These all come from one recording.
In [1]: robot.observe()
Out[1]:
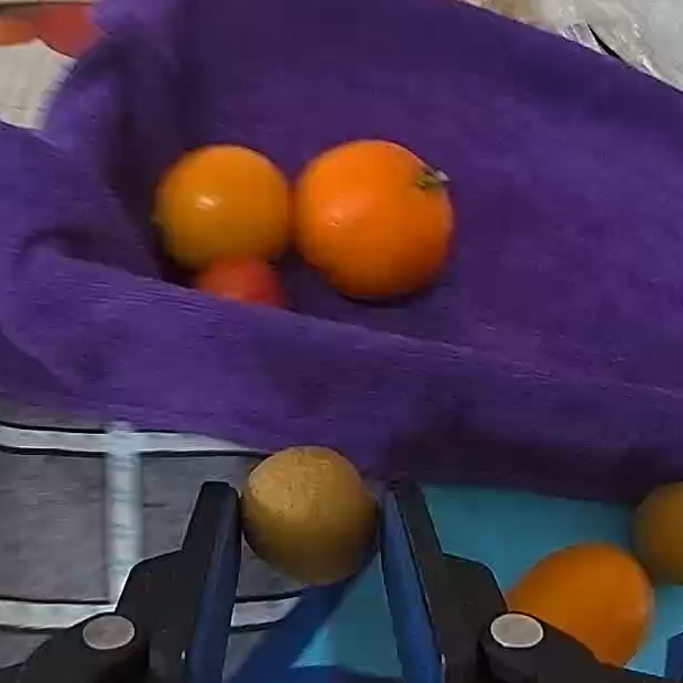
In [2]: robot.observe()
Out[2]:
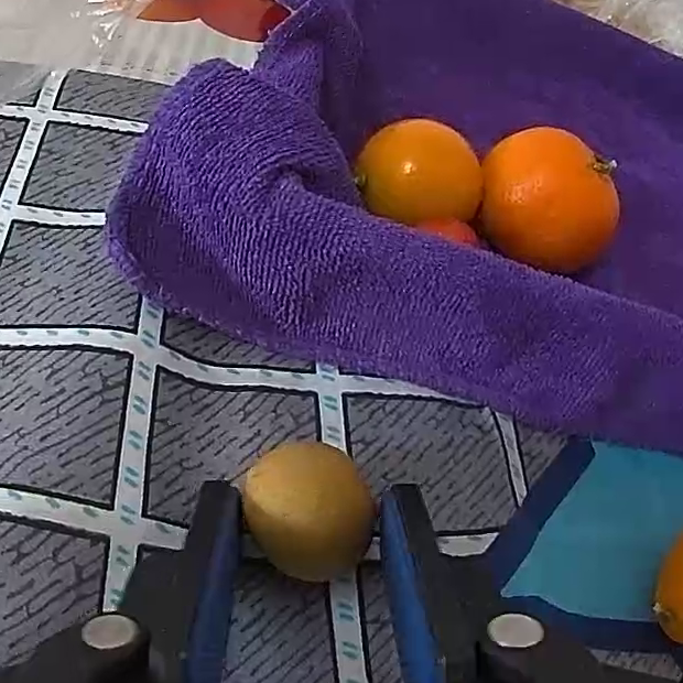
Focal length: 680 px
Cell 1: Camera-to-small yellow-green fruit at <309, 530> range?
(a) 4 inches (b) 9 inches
(a)

